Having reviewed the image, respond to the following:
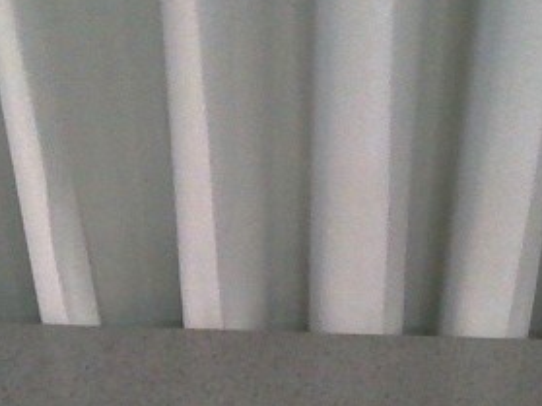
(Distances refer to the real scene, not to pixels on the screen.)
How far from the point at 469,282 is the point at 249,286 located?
7.18 inches

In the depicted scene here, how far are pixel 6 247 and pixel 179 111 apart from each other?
231 mm

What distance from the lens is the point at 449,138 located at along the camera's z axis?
616 millimetres

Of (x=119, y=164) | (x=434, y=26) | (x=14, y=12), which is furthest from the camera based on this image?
(x=119, y=164)

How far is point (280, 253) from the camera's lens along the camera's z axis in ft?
2.177

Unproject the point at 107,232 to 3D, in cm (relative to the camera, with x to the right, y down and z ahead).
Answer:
(-13.5, 2.5, 64.5)

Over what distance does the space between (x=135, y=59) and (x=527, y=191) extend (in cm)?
31.1

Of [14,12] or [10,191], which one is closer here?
[14,12]

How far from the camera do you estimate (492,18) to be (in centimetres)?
55.9

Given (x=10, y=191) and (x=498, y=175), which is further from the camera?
(x=10, y=191)

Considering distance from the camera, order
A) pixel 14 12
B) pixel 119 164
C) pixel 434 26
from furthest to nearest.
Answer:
pixel 119 164
pixel 434 26
pixel 14 12

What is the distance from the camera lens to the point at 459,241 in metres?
0.630

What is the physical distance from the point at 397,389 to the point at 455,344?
0.084 meters

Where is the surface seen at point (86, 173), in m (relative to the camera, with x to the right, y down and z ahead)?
(-0.145, -0.022, 0.615)

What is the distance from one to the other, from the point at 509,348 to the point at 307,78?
270 millimetres

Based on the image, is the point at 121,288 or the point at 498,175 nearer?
the point at 498,175

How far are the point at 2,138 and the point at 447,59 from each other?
36.2cm

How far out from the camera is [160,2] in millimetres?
583

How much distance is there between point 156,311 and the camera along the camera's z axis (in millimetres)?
690

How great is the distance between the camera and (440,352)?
61.8 cm

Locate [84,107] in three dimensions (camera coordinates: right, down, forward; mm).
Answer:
(-140, -70, 596)

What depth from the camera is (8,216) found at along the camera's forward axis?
2.231 ft

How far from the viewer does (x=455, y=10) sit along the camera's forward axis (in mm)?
581
